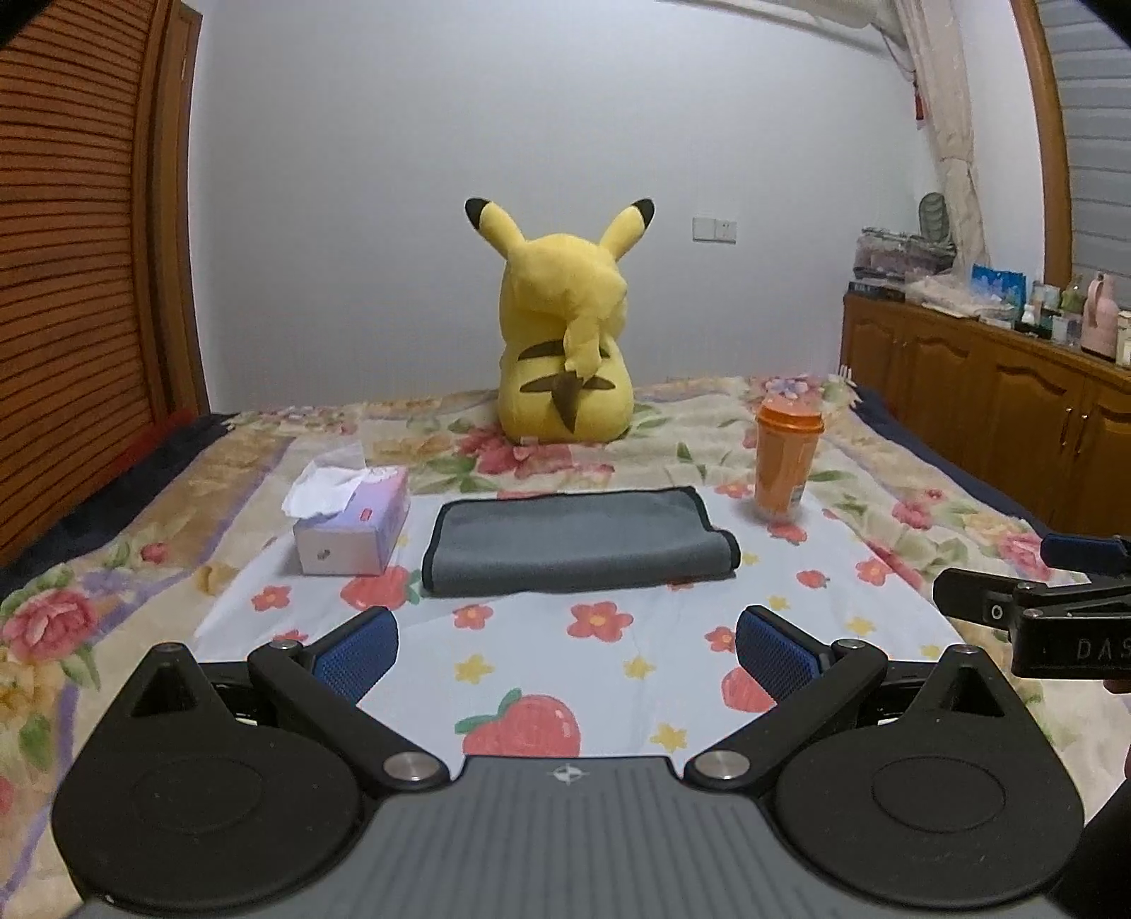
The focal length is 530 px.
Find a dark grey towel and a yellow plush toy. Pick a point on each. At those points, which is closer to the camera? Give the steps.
Dark grey towel: pixel (577, 543), depth ≈ 51.1 cm
Yellow plush toy: pixel (566, 340), depth ≈ 78.0 cm
Comparison: 51.1 < 78.0
Answer: dark grey towel
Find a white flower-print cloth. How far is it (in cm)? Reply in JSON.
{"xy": [608, 658], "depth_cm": 38.3}
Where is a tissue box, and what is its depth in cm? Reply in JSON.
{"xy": [354, 527], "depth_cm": 45.8}
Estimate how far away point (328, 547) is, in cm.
46.1
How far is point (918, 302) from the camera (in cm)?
138.9
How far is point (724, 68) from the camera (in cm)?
139.6
